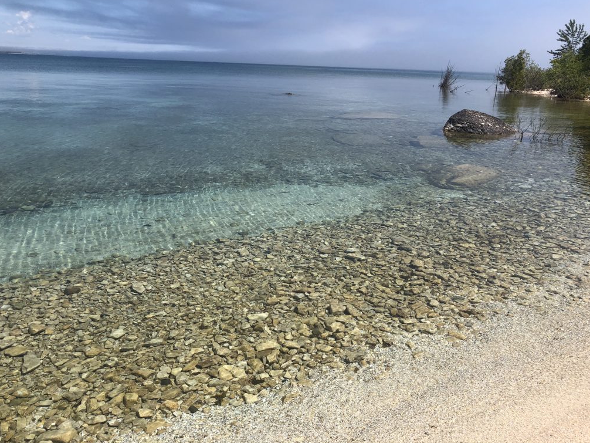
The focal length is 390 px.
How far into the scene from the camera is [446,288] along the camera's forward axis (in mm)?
6173

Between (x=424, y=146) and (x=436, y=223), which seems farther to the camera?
(x=424, y=146)

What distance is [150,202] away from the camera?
10.1 metres

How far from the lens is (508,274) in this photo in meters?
6.57

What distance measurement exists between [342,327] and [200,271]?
278 centimetres

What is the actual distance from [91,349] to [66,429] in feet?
4.02

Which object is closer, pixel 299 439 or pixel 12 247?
pixel 299 439

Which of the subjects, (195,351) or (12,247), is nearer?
(195,351)

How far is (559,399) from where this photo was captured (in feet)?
12.9

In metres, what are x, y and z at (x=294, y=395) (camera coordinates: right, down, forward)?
(-0.01, 1.85, 4.12)

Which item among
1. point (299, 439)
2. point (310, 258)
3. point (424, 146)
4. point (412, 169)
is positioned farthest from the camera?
point (424, 146)

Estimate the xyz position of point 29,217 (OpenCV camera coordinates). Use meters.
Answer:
(-6.13, -0.09, 8.94)

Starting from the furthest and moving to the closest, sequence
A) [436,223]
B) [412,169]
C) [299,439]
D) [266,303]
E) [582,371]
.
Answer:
[412,169]
[436,223]
[266,303]
[582,371]
[299,439]

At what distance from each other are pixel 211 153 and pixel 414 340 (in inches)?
476

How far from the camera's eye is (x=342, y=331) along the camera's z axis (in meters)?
5.17

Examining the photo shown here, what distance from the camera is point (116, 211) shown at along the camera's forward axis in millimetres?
9472

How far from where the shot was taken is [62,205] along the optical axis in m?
9.68

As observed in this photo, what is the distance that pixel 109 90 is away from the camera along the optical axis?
3922 cm

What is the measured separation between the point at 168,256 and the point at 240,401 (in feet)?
12.8

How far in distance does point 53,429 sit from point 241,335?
2183mm

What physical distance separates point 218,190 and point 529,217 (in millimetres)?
8082

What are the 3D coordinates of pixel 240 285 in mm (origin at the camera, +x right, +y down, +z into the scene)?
(-894, 1044, 6303)

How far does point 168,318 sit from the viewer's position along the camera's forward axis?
5438 mm
